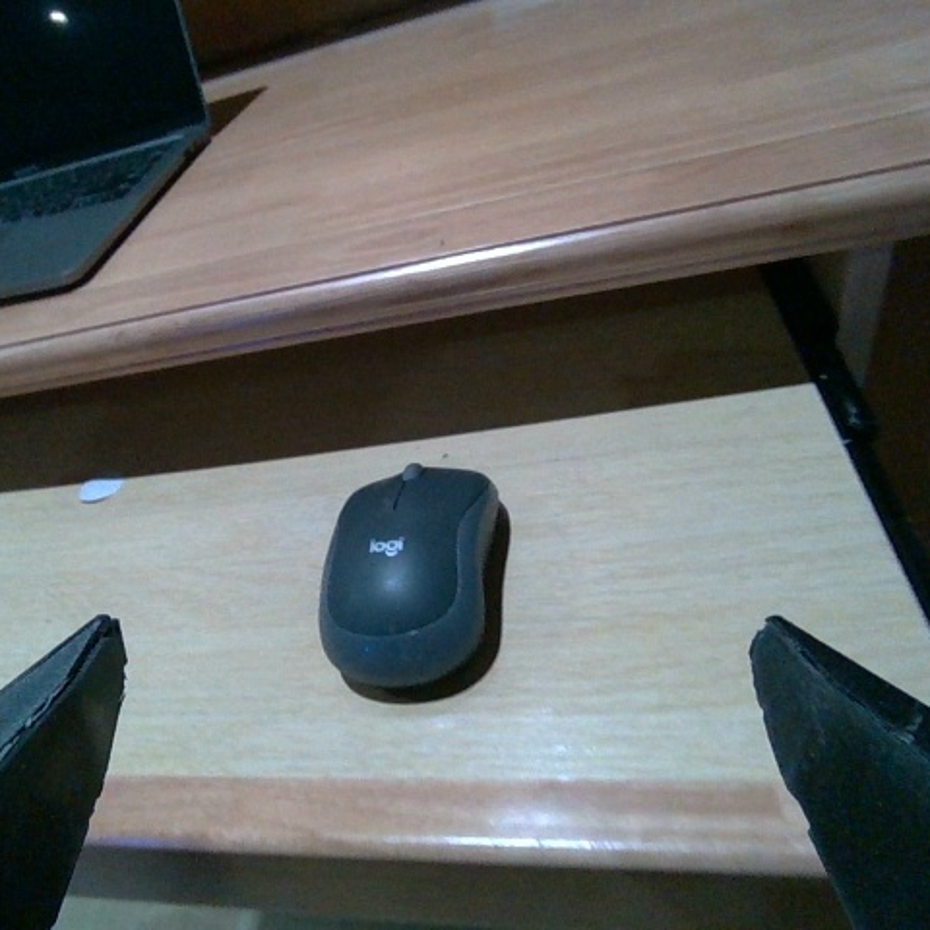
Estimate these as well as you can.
Could you tell me how far to the left or right the black rail is from the fingers? 6.4 inches right
Check the distance from my fingertips to the mouse. 5.3 inches
What is the forward (approach-axis) distance from the jaw tips to the black rail? 6.9 inches
